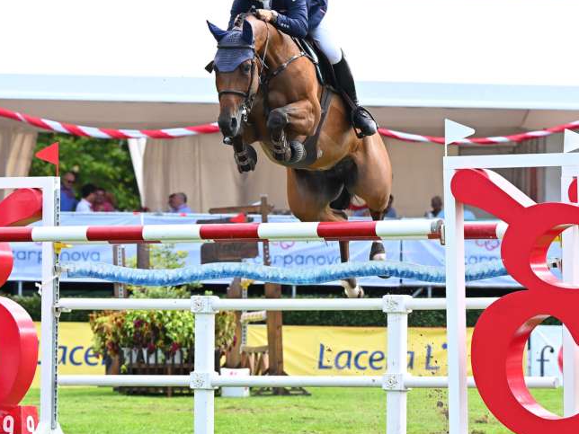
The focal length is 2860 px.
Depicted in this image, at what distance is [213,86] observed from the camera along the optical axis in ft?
115

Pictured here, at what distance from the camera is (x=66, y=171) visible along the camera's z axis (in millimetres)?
49155

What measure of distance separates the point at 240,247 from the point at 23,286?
723 centimetres

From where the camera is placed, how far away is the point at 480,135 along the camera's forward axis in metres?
42.4

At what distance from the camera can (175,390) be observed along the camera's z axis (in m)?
29.9

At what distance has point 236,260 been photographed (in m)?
30.1

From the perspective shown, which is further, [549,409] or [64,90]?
[64,90]

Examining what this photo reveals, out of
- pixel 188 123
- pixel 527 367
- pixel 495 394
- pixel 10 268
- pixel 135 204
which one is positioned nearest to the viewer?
pixel 495 394

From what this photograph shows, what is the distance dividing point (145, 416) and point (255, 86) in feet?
28.7

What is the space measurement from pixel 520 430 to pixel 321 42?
12.8 ft

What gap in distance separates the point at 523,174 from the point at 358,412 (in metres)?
18.4

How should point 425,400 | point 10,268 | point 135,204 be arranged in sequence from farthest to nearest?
point 135,204, point 425,400, point 10,268

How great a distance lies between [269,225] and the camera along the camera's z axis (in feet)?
50.4

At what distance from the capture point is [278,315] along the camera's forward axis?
29.4 metres

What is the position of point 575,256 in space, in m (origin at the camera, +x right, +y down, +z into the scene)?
(1.53, 0.21, 15.28)

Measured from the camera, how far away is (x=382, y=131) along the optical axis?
3579 cm

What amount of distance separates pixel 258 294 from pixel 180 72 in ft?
12.9

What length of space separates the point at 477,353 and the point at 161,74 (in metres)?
20.4

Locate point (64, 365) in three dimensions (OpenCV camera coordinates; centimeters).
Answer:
(-251, 165, 3184)

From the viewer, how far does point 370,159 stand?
18.8 meters

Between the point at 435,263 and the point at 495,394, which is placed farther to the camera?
the point at 435,263

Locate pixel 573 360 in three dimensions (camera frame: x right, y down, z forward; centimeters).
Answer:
(155, 79, 1569)

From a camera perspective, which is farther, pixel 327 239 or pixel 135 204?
pixel 135 204
